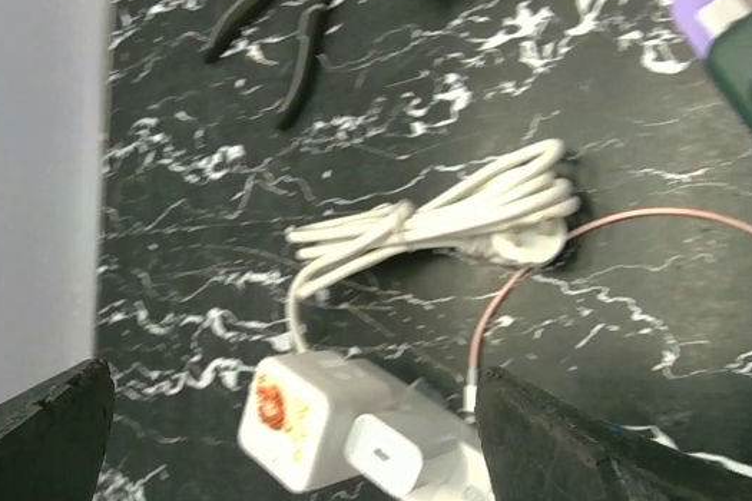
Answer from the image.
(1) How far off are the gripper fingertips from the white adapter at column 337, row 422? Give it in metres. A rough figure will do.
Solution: 0.16 m
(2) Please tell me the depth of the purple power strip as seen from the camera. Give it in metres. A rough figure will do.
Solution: 0.25 m
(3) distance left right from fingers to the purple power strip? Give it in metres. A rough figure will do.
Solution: right: 0.17 m
